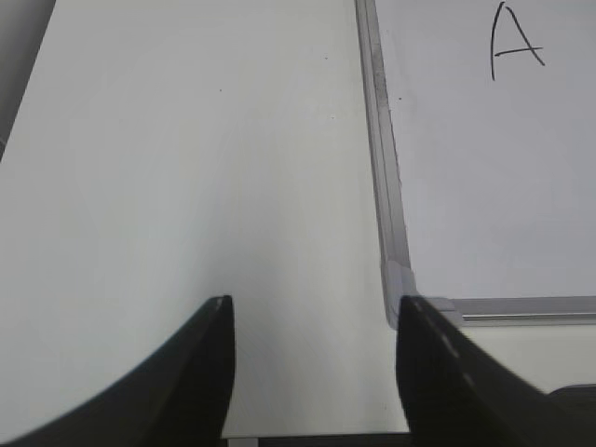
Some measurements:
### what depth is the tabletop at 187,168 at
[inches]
16.2 in.

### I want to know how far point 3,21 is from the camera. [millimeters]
498 mm.

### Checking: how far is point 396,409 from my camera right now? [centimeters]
30.6 cm.

